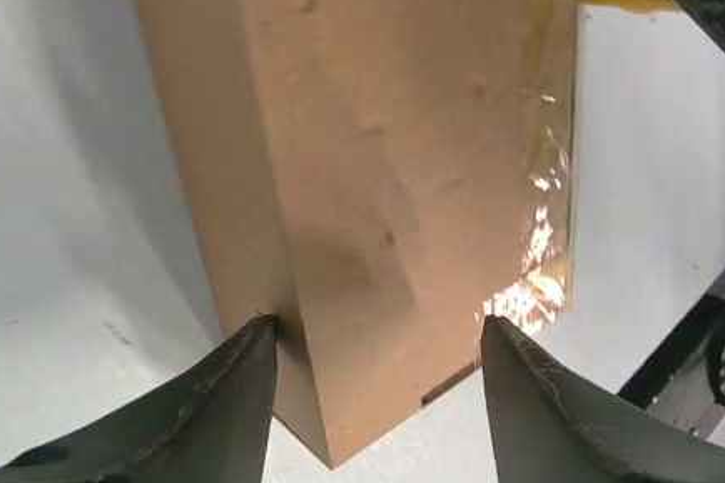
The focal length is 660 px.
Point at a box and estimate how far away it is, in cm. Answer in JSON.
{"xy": [363, 49], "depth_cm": 12.1}
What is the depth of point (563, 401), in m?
0.095
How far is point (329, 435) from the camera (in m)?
0.153
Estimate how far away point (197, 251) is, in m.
0.173
